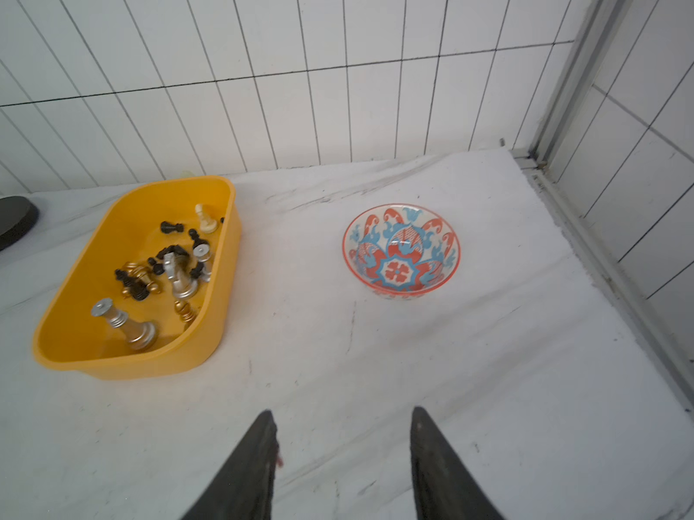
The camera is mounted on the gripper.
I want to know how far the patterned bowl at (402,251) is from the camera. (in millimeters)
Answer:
359 mm.
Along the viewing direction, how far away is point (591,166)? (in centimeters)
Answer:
40.6 cm.
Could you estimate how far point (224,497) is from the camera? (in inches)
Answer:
2.4 in.
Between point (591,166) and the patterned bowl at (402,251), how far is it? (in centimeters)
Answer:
29.3 cm.
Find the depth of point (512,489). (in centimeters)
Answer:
22.5 cm.
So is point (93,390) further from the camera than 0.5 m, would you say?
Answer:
No.
